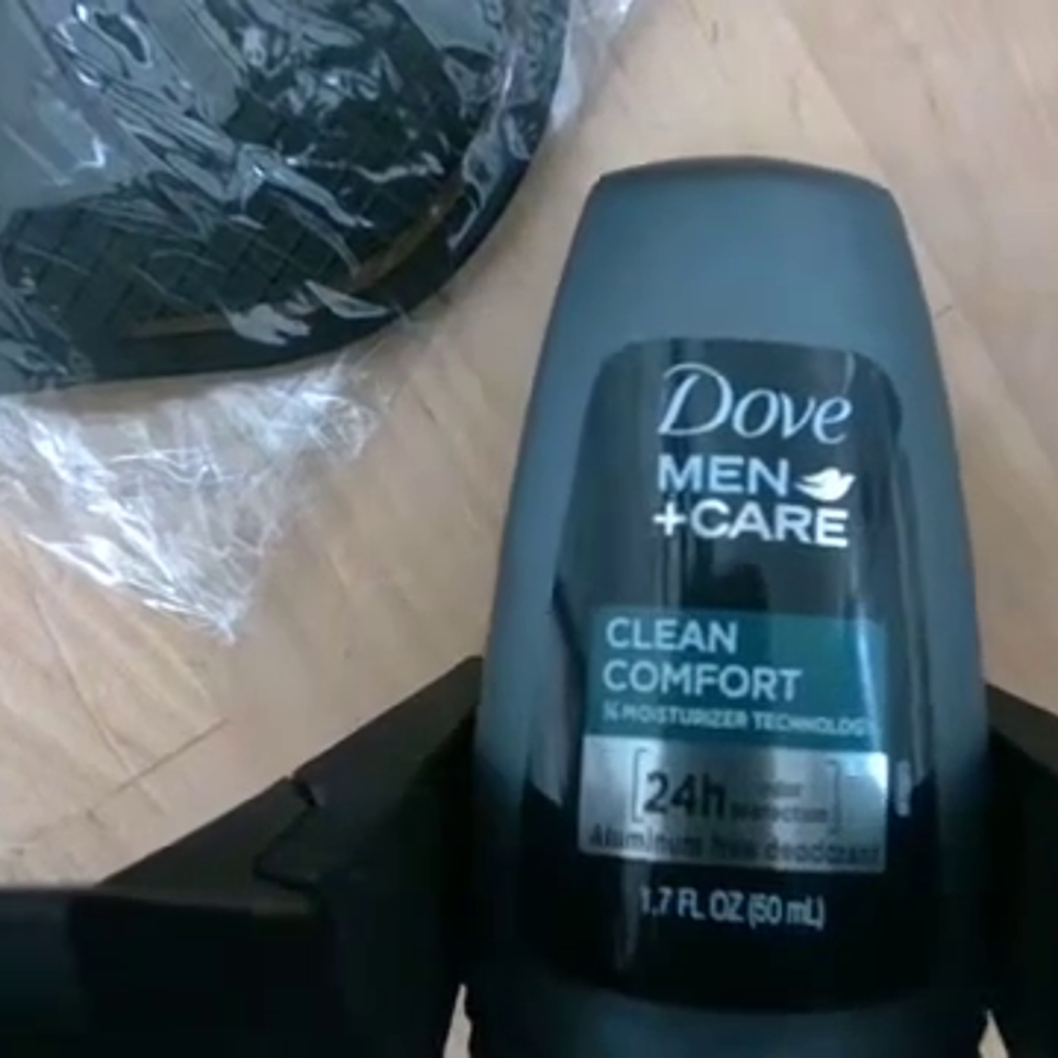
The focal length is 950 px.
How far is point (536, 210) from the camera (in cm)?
10.0
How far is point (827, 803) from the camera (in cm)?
7.2
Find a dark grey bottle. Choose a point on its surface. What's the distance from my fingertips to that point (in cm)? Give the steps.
Where the fingertips would meet: at (693, 697), depth ≈ 10.9 cm
Dark grey bottle: at (733, 721), depth ≈ 7.4 cm
Forward = object depth - fingertip depth = 7.4 - 10.9 = -3.5 cm
Right of the fingertips ≈ 0.0 cm
Down from the fingertips ≈ -0.4 cm
Straight-line distance = √(forward² + right² + down²) = √((-3.5)² + 0.0² + (-0.4)²) = 3.5 cm
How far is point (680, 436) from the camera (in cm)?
7.6
